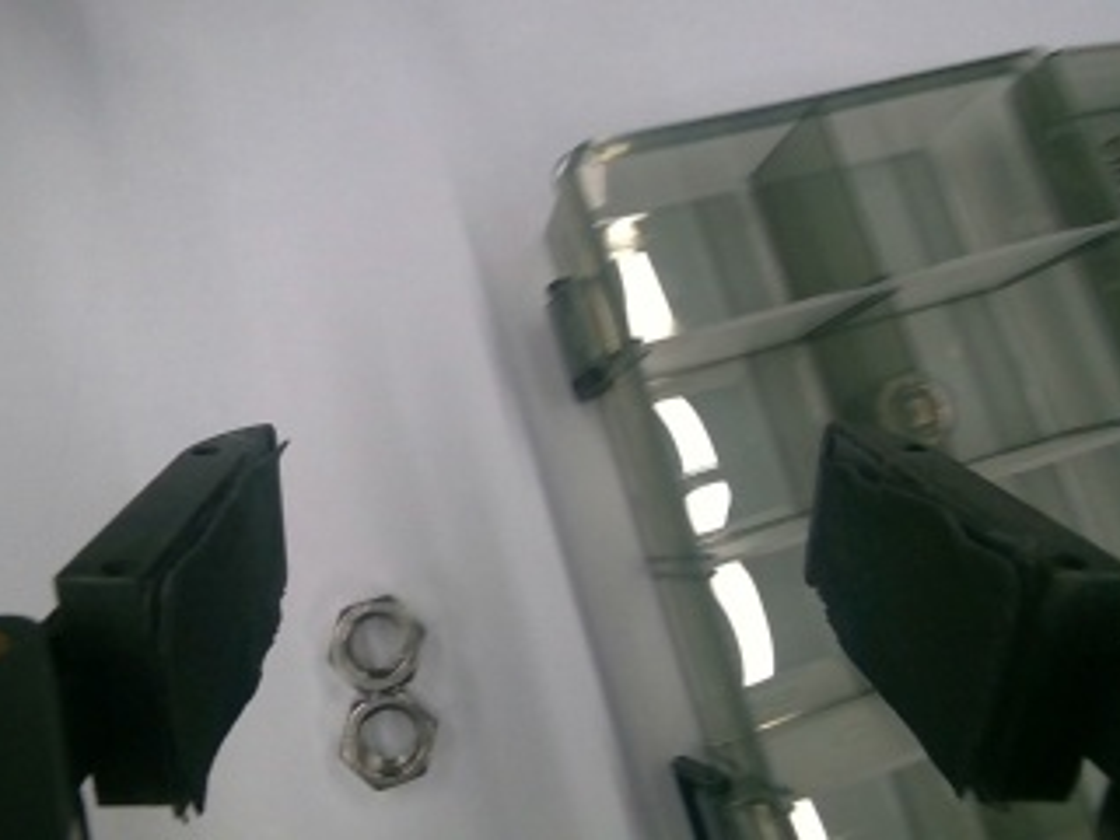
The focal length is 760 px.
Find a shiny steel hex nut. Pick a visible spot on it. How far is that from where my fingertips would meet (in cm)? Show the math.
Where the fingertips would meet: at (538, 464), depth ≈ 11.2 cm
Shiny steel hex nut: at (383, 771), depth ≈ 17.7 cm
Ahead = object depth − fingertip depth = 17.7 − 11.2 = 6.5 cm
Right of the fingertips ≈ -3.1 cm
Down from the fingertips ≈ 7.6 cm
Straight-line distance = √(ahead² + right² + down²) = √(6.5² + (-3.1)² + 7.6²) = 10.5 cm
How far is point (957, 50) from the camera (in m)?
0.237
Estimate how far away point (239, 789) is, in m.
0.181
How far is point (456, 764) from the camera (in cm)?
18.7
